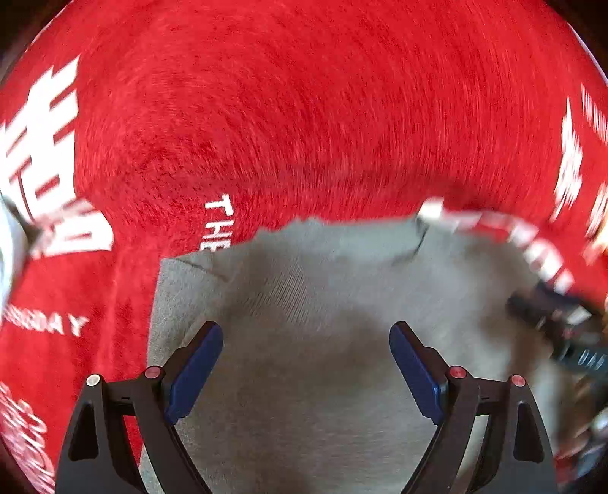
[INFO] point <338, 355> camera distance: 136 mm
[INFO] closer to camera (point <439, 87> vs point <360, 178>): point <439, 87>
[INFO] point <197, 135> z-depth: 157 mm
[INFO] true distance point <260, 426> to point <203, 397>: 39 mm
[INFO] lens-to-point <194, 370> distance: 77 mm
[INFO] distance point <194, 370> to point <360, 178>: 205 mm
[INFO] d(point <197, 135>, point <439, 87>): 210 mm
